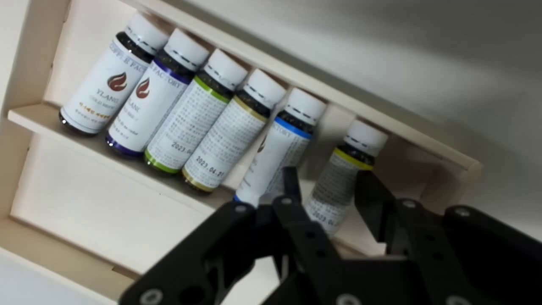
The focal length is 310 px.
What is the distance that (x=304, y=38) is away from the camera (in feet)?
0.579

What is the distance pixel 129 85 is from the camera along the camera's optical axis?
0.567 feet

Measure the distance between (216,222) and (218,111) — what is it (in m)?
0.080

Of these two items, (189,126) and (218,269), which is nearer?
(218,269)

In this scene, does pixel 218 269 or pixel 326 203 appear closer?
pixel 218 269

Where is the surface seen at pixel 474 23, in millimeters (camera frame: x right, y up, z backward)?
(110, 70, -169)

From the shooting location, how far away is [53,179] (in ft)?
0.678

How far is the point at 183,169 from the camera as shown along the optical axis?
7.25 inches

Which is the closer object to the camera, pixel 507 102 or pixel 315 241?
pixel 315 241

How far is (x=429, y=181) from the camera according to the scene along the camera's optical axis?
18.8 centimetres

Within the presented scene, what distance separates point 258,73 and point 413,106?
92 millimetres

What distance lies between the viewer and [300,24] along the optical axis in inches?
6.88

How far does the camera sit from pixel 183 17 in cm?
15.7

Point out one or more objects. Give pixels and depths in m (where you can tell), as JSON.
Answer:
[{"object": "blue-banded bottle", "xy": [275, 156], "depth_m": 0.175}, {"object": "thin divider", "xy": [76, 138], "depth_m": 0.178}, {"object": "wooden box", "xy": [254, 59], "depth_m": 0.164}, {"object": "yellow band", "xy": [353, 160]}]

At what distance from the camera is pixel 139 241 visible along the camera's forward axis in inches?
8.36

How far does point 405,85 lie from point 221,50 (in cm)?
10.6

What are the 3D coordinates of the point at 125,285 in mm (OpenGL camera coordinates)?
(-99, -89, -210)

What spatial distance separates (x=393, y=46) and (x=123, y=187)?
0.187 m
